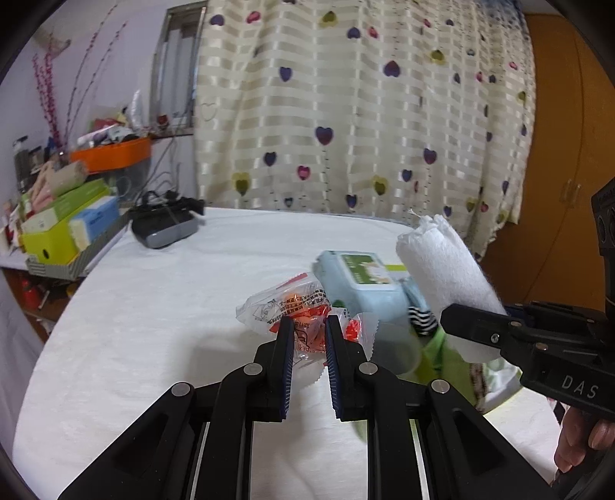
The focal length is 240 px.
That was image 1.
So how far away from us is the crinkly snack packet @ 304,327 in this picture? It's about 123 mm away.
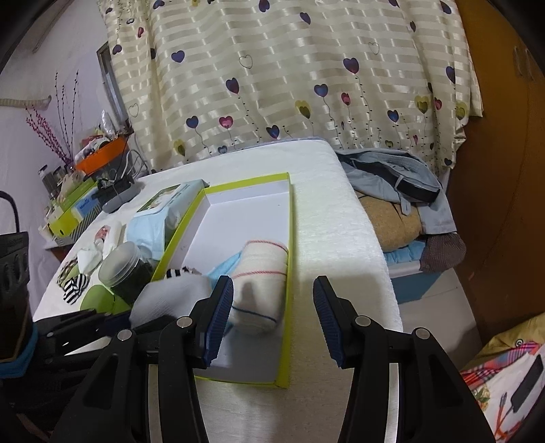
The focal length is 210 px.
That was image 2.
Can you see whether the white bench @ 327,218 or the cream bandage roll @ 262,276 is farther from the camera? The white bench is farther.
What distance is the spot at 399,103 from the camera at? Roughly 551 mm.
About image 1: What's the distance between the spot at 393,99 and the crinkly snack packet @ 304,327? 783 mm
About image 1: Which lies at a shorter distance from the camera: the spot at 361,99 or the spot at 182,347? Pretty sure it's the spot at 182,347.
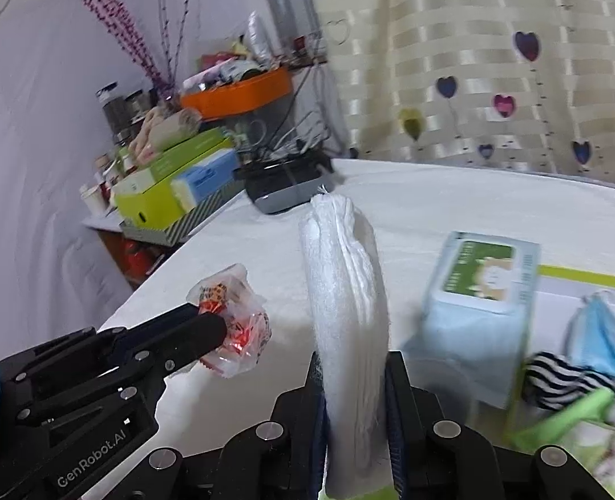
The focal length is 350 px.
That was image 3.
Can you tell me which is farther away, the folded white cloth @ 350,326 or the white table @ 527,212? The white table, it's more distant.
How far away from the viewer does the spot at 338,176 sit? It's 624 mm away.
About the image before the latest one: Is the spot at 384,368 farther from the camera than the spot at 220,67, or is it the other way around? The spot at 220,67 is further away.
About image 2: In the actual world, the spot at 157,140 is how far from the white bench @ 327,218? Straight line: 703 mm.
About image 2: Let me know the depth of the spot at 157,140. It's 651 mm away.
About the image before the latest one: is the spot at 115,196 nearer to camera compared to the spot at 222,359 no
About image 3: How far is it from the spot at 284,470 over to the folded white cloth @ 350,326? My estimate is 46 mm.
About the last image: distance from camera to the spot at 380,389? It's roughly 95 mm from the lens.
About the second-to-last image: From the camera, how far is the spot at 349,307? Roughly 88 mm.
